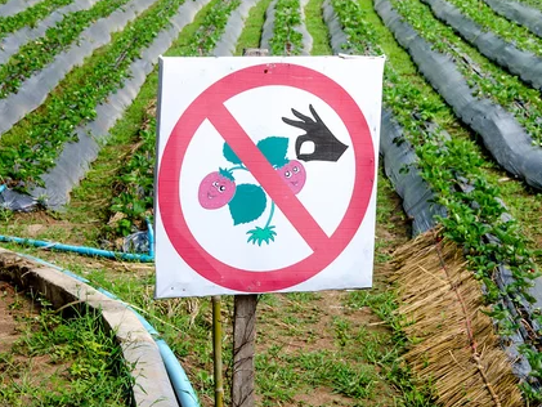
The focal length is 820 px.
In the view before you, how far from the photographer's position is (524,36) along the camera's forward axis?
44.7ft

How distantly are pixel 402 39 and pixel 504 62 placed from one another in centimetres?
254

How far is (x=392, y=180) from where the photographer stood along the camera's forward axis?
26.9 feet

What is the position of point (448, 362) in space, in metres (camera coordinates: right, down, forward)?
(1.02, 0.91, 4.69)

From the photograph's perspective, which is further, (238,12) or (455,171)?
(238,12)

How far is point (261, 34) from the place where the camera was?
16609mm

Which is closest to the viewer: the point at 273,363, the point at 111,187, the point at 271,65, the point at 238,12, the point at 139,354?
the point at 271,65

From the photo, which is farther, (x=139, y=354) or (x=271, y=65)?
(x=139, y=354)

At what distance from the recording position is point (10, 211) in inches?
283

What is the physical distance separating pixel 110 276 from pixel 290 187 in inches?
120

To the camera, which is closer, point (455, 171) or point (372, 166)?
point (372, 166)

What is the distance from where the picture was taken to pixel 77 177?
8263 millimetres

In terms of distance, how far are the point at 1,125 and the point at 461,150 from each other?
5200 mm

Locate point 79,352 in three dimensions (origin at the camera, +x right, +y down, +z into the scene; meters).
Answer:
(-0.88, 0.68, 3.76)

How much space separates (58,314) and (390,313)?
7.61ft

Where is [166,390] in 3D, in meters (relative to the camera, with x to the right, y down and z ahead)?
(-0.42, 0.75, 3.30)

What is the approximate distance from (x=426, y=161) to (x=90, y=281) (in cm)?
362

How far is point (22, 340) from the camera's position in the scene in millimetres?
3905

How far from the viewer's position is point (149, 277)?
5424 millimetres

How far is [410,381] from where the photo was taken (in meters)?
4.68

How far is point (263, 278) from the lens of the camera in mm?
2726

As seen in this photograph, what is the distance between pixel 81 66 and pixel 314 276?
1087cm

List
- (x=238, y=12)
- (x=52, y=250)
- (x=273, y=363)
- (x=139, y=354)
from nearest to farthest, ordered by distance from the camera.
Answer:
1. (x=139, y=354)
2. (x=273, y=363)
3. (x=52, y=250)
4. (x=238, y=12)
